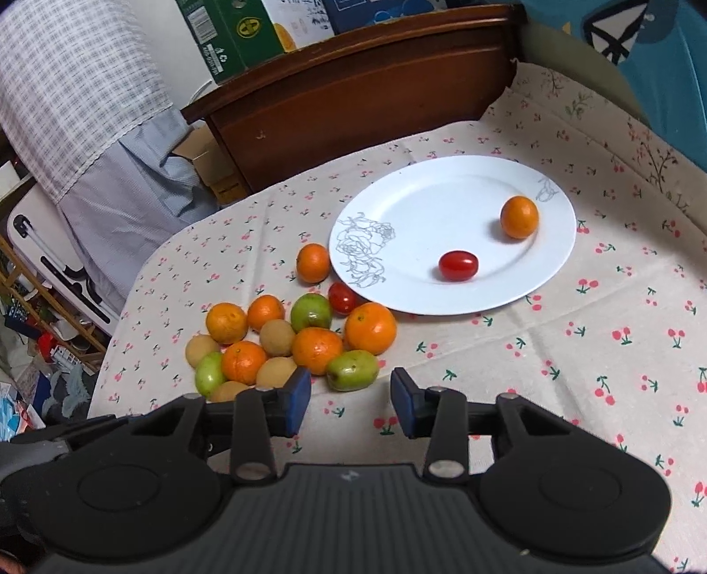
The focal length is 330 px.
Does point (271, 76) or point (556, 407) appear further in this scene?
point (271, 76)

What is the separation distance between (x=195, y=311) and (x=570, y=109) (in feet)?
1.421

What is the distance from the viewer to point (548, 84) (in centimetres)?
25.3

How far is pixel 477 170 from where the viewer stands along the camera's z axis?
0.942ft

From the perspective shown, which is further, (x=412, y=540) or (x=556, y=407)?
(x=556, y=407)

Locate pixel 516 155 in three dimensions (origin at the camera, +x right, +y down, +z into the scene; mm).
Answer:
(184, -155, 303)

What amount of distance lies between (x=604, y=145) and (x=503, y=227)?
14.8 centimetres

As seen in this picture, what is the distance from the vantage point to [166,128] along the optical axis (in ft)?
1.857

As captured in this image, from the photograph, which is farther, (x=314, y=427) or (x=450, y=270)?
(x=450, y=270)

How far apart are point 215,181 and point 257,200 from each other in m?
0.276

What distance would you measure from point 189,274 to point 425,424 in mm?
348

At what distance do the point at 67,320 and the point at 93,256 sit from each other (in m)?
0.290

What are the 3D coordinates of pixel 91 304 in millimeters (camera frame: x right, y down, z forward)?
(-713, 20, 706)

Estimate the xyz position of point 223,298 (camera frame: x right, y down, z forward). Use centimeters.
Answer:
(-12.2, 0.1, 30.2)

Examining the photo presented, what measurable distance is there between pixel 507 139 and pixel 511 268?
22.7 centimetres

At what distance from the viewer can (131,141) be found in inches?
19.36

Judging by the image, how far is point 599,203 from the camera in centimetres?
21.6

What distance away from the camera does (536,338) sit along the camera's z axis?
6.60 inches

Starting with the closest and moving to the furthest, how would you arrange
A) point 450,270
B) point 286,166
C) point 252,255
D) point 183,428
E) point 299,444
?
point 183,428, point 299,444, point 450,270, point 252,255, point 286,166

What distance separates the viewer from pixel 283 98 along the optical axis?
0.381m

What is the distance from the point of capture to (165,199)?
594mm

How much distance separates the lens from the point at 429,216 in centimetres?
27.3

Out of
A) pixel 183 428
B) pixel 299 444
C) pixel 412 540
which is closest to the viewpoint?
pixel 412 540
